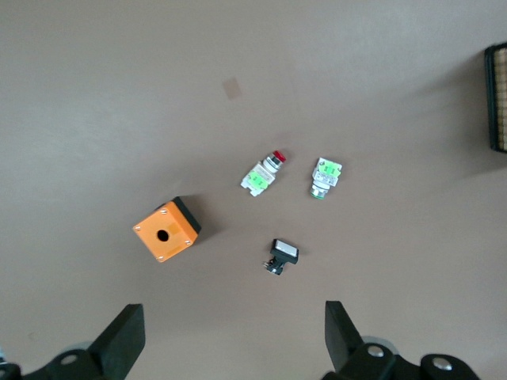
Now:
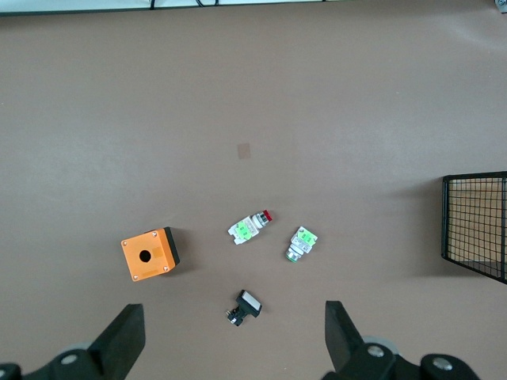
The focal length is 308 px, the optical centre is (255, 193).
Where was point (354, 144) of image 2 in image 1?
[363, 40]
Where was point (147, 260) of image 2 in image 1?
[166, 238]
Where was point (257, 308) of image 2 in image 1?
[294, 254]
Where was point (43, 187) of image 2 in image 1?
[36, 190]
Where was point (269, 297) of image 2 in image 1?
[304, 239]
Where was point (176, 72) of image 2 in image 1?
[121, 13]
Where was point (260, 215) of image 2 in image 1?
[271, 159]
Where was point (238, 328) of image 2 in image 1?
[280, 276]
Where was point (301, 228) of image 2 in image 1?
[321, 160]
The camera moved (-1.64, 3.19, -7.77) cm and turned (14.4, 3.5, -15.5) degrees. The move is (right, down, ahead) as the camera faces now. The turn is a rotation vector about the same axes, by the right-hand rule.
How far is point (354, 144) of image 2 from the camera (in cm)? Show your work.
In image 1: (363, 40)
Lens distortion: small
With the camera's turn undone = (363, 40) rotated by (-14.4, -3.5, 15.5) degrees = (359, 156)
Disparity in y = 156 - 144 = 12 px
Pixels from centre = 156 - 193 = -37 px
Depth = (focal length * move down - pixels from centre * move ahead) / disparity = (308 * 3.19 - (-37) * (-7.77)) / 12 = (982.52 - 287.49) / 12 = 695.03 / 12 = 57.9 cm
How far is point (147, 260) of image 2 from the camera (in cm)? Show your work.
In image 1: (166, 238)
Lens distortion: small
With the camera's turn undone = (166, 238) rotated by (-14.4, -3.5, 15.5) degrees = (119, 292)
Disparity in y = 292 - 260 = 32 px
Pixels from centre = 292 - 193 = 99 px
Depth = (focal length * move down - pixels from centre * move ahead) / disparity = (308 * 3.19 - 99 * (-7.77)) / 32 = (982.52 - (-769.23)) / 32 = 1751.75 / 32 = 54.7 cm
